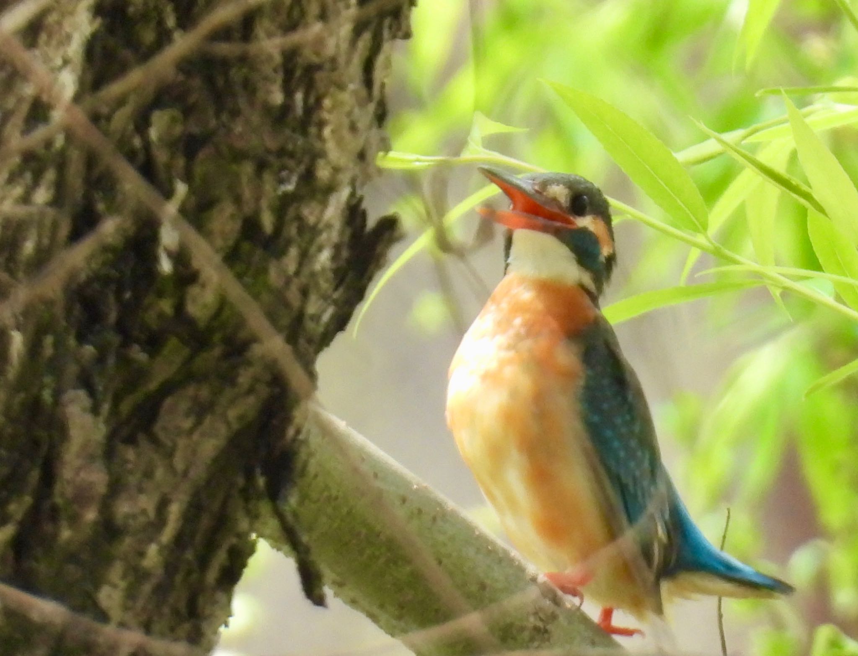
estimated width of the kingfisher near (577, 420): 5.2 centimeters
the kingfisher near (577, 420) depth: 42.3 centimeters
